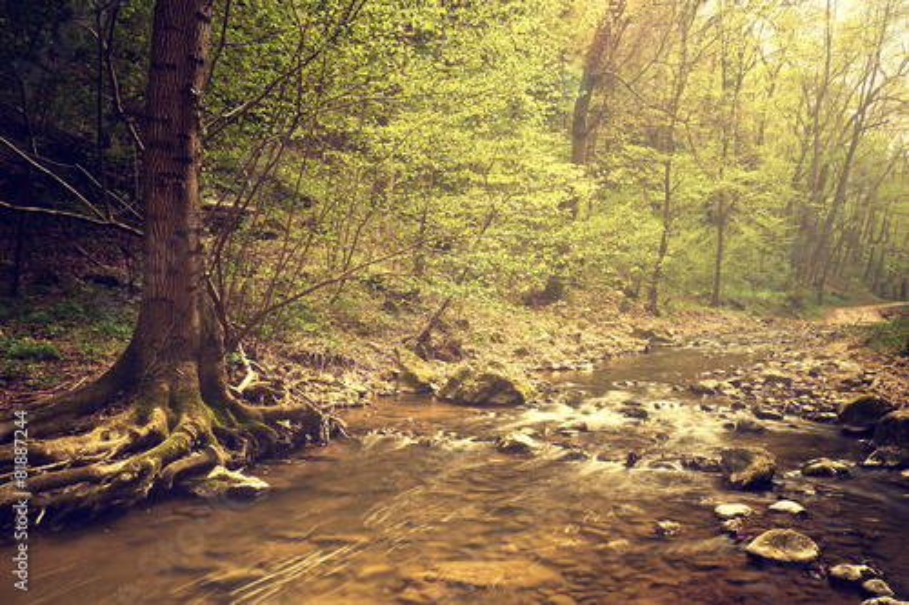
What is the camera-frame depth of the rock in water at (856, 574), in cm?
368.6
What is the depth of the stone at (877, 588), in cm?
351.6
